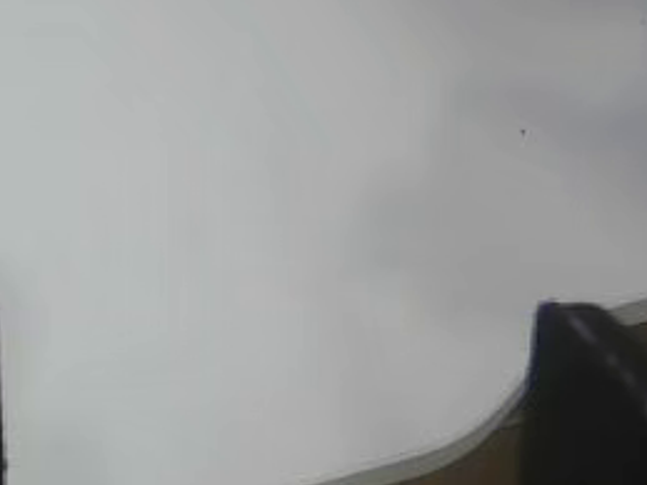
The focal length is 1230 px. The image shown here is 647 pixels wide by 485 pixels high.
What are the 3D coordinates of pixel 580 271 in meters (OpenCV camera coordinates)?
(0.072, 0.007, 0.357)

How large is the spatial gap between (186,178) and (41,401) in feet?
0.257

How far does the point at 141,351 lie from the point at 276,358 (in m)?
0.038

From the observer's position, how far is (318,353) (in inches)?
13.68

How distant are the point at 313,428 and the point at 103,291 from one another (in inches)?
2.84

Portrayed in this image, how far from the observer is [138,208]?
1.209 ft

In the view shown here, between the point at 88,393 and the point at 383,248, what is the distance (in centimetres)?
9.3

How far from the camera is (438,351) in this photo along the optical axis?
34.7 cm

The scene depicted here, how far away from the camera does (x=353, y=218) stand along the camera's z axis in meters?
0.366

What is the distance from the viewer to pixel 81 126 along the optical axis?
1.255 ft

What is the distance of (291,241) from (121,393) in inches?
2.57

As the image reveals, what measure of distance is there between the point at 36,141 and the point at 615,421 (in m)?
0.305

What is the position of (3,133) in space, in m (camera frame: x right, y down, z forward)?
(-0.101, -0.034, 0.382)

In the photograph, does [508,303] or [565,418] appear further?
[508,303]

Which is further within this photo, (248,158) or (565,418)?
(248,158)

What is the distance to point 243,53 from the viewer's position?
1.292 feet

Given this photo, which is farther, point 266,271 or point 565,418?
point 266,271

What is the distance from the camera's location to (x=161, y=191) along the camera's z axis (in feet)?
1.217

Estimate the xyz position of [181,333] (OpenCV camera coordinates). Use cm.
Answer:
(-4.0, 2.5, 35.1)

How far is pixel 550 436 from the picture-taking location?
11.7 centimetres

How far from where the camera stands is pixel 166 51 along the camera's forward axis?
0.395 meters
